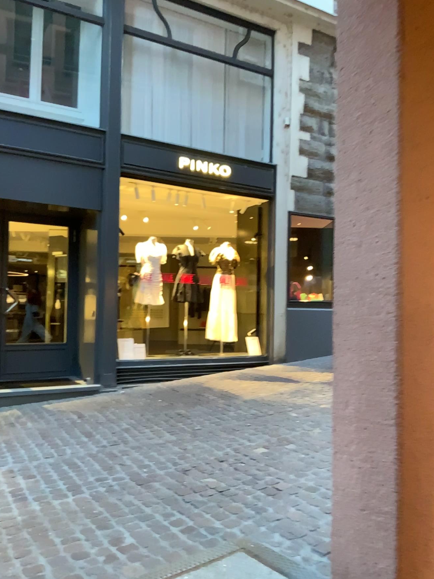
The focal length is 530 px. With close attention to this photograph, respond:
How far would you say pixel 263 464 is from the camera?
357 cm

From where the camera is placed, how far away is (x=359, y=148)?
1865mm

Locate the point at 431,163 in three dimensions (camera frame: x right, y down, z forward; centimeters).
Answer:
(73, -43, 179)

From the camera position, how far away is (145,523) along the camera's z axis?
276 centimetres

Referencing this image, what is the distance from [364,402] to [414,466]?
255 mm

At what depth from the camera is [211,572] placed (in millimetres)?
2255

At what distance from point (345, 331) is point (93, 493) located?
6.92 feet

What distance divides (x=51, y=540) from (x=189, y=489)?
0.88 meters

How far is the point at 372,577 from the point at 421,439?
49cm

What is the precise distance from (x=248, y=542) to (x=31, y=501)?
1424mm

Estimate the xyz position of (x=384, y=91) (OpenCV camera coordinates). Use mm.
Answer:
(568, -671, 1790)

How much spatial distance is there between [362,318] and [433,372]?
0.29m

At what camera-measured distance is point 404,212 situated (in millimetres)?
1769

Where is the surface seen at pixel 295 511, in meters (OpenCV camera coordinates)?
(0.42, 1.18, 2.80)

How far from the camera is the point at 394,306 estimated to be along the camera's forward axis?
5.66 ft

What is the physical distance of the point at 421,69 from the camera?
1805mm

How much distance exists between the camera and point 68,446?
14.0ft

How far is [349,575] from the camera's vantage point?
1.81 meters
